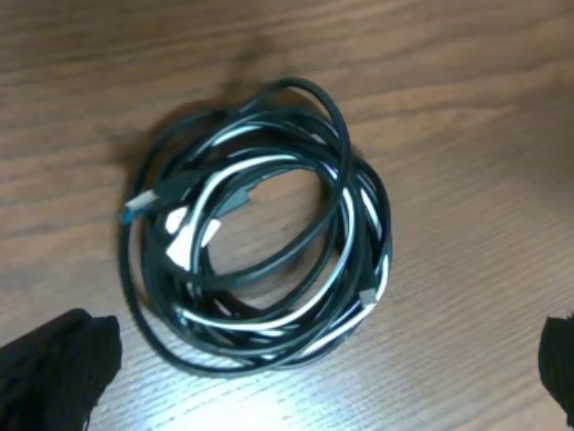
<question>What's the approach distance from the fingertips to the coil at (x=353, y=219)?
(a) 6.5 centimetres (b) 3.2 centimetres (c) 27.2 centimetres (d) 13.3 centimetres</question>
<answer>(d) 13.3 centimetres</answer>
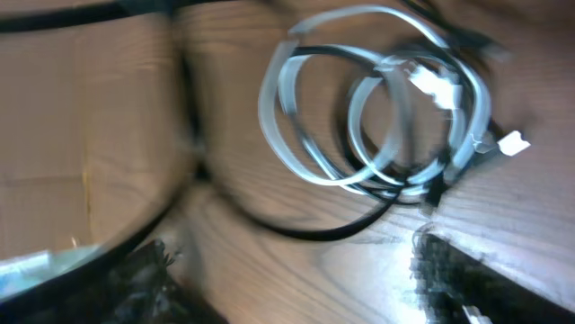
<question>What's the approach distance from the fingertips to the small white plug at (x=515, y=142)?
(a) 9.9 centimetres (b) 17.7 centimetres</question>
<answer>(a) 9.9 centimetres</answer>
